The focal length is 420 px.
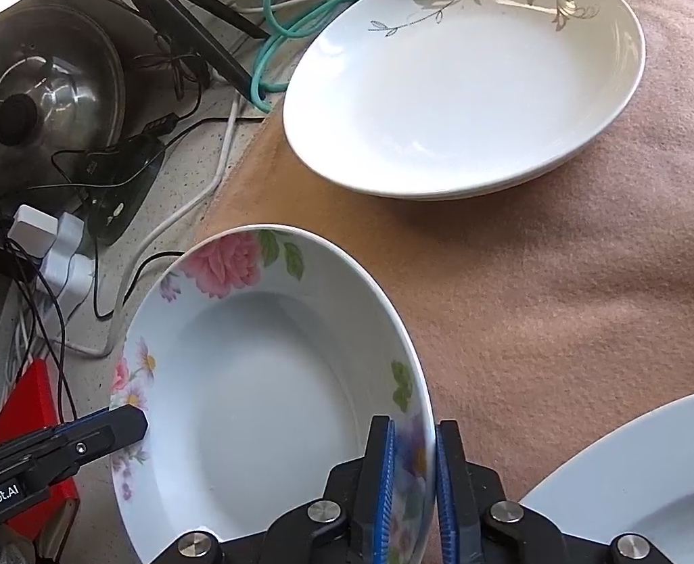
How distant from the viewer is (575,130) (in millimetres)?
139

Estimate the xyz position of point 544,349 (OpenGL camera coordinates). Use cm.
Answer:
(6.8, -2.3, -13.2)

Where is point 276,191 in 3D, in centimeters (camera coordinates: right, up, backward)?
(-4.0, 5.1, -23.1)

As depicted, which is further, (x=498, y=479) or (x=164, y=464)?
(x=164, y=464)

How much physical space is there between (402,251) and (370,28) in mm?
152

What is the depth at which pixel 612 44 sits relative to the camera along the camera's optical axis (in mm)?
138

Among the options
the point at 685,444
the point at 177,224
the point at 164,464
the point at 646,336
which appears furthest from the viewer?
the point at 177,224

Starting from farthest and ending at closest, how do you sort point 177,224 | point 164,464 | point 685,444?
point 177,224, point 164,464, point 685,444

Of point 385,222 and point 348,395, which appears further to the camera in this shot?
point 385,222

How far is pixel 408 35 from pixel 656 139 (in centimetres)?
15.4

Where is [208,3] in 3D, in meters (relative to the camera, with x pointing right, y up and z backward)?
(-0.138, 0.261, -0.312)

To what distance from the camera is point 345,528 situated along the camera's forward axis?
0.073 meters

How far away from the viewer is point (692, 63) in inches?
5.18

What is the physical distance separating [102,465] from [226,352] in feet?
0.765

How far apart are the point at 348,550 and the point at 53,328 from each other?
1.550 feet

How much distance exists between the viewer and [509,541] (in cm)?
6.3

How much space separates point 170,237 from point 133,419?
0.622 feet

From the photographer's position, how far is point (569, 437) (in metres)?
0.119

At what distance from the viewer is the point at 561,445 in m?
0.120

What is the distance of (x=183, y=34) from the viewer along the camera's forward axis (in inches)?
11.25

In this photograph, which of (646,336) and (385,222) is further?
(385,222)

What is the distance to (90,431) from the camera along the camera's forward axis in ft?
0.535

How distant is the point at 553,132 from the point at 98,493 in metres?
0.423
